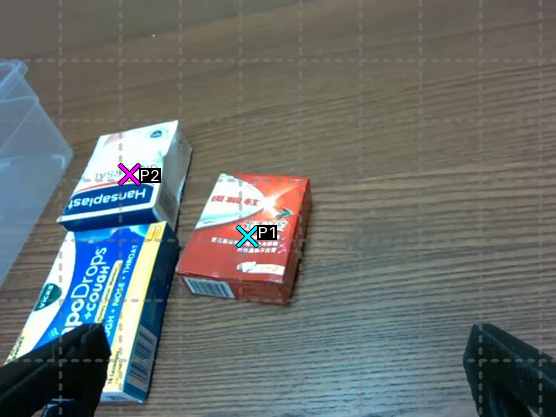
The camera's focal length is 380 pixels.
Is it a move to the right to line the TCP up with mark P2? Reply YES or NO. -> NO
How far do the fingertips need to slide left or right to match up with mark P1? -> left 23 mm
